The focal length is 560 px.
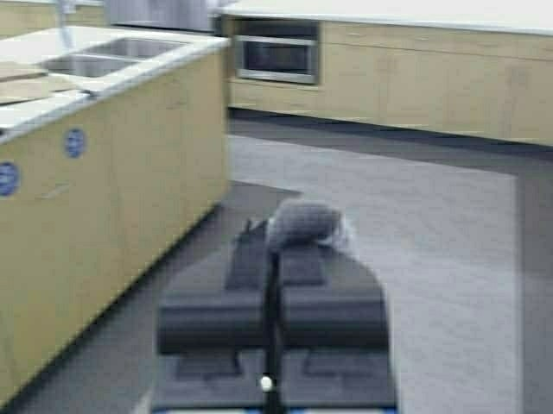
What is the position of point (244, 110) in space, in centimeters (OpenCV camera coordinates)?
(-41.4, -59.3, 412.0)

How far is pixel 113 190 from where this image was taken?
1.881 metres

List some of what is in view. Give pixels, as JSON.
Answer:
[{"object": "cloth", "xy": [302, 222]}]

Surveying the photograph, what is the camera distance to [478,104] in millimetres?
3401

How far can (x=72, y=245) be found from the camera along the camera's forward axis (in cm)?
172.4

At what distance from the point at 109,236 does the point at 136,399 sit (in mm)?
546

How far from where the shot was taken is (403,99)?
354.1 cm

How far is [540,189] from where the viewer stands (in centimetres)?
300.7

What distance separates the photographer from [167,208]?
7.336ft

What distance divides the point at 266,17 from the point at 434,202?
166.9 cm

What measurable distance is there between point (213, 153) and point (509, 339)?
4.785ft

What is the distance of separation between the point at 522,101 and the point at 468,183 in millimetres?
671

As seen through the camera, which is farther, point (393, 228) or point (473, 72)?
point (473, 72)

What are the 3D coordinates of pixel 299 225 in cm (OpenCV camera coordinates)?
(0.0, 0.8, 13.2)

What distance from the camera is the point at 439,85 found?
3429 millimetres

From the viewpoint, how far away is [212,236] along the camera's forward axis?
253.7 cm

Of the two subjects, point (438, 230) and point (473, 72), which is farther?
point (473, 72)

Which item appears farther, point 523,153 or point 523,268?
point 523,153
